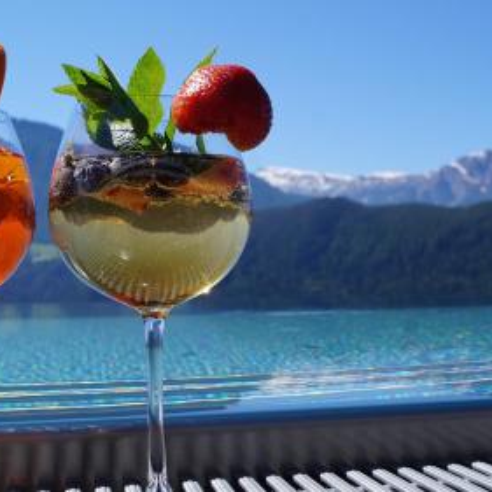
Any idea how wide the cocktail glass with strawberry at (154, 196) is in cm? 9.8
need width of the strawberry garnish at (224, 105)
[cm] 3.5
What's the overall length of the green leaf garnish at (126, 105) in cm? 7.8
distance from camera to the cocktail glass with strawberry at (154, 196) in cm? 73.6
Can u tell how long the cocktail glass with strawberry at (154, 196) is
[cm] 21.7
